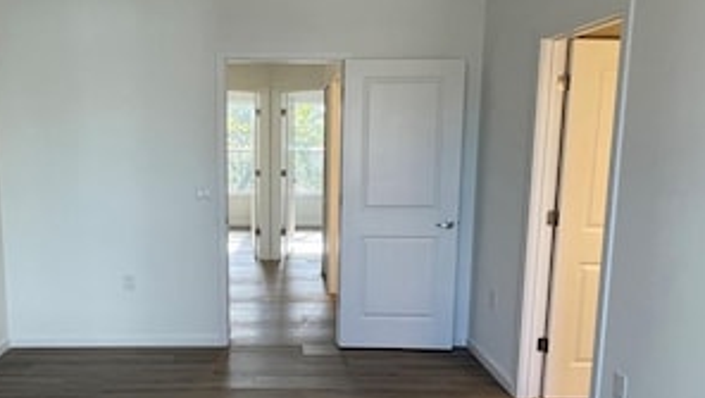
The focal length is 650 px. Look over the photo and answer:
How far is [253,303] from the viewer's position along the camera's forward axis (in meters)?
5.73

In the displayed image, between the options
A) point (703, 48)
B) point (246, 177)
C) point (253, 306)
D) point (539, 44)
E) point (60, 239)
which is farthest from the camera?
point (246, 177)

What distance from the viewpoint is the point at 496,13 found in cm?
421

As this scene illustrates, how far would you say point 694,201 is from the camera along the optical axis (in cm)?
230

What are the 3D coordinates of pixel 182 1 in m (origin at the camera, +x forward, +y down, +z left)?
(4.16, -1.27, 1.12)

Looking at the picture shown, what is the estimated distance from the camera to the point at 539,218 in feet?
11.8

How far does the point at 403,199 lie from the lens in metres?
4.43

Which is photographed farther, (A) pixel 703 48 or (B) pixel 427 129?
(B) pixel 427 129

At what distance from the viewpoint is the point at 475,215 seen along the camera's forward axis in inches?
177

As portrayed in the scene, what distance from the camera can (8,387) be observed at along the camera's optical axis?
360cm

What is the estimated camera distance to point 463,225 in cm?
453

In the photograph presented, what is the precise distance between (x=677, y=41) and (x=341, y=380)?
2.56 m

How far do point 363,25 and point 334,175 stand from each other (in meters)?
1.82

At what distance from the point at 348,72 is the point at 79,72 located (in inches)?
69.7

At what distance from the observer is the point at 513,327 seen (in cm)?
382

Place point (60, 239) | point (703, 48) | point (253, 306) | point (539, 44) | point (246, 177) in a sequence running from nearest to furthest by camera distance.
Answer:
1. point (703, 48)
2. point (539, 44)
3. point (60, 239)
4. point (253, 306)
5. point (246, 177)

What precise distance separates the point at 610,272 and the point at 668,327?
0.43 m

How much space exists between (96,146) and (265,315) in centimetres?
201

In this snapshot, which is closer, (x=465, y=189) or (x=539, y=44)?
(x=539, y=44)

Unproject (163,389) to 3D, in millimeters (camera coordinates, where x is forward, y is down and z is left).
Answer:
(3665, 1128, 1126)

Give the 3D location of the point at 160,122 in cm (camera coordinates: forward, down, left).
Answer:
(425, -50, 130)

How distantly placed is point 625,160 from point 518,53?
4.29 ft
